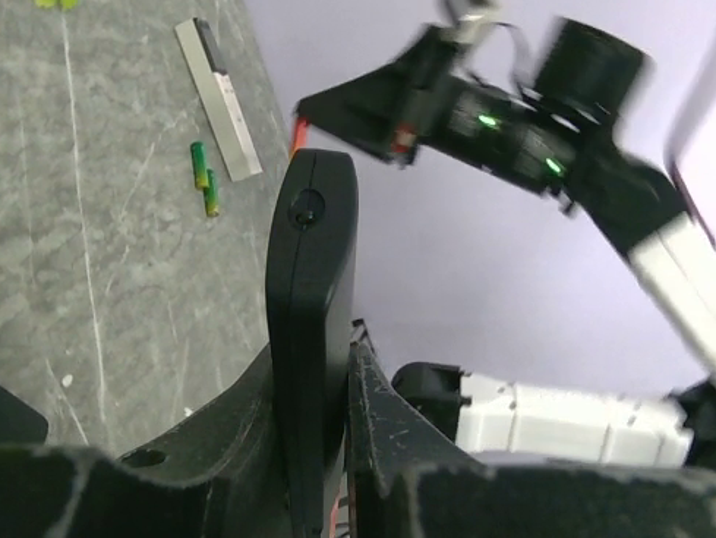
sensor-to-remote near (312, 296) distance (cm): 8.0
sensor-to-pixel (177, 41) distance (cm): 52.9
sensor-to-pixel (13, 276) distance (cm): 28.3
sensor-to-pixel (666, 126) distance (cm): 71.7
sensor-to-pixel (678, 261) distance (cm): 43.1
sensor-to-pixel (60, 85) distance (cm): 35.9
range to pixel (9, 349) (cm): 26.8
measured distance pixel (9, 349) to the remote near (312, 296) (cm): 25.0
